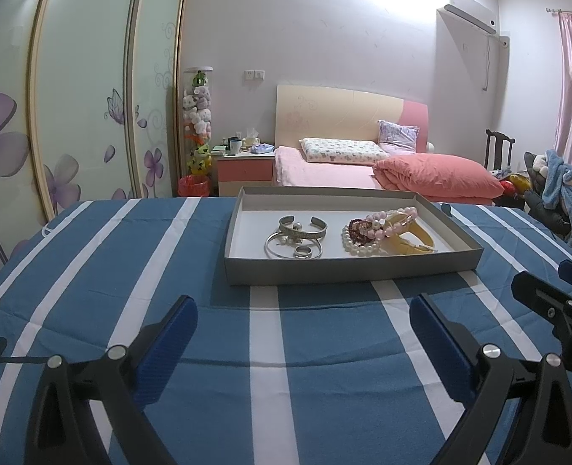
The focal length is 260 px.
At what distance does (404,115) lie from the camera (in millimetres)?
2074

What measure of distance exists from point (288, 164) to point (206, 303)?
1618 mm

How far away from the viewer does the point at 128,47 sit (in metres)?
0.979

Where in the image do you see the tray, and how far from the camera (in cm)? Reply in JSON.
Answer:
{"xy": [348, 270], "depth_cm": 26.1}

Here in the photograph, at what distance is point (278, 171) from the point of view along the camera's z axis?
175.1 centimetres

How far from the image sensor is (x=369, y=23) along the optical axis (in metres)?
1.704

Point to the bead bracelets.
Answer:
(369, 233)

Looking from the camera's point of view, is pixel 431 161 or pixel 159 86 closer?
pixel 431 161

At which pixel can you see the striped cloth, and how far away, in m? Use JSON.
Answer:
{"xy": [327, 394], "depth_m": 0.160}

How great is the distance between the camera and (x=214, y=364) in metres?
0.179

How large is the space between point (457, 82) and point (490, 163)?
962mm

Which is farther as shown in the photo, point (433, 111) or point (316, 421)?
point (433, 111)

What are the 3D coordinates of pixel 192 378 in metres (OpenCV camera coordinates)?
(-0.073, 0.111, 0.165)

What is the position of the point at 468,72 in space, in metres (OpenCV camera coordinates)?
(1.979, -1.779, 1.910)

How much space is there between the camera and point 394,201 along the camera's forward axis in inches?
17.65

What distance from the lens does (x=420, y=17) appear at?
164.0 centimetres

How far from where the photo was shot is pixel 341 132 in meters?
2.132

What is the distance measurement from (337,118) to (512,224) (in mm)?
1920

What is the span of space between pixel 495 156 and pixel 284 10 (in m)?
2.480

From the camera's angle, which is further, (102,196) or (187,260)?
(102,196)
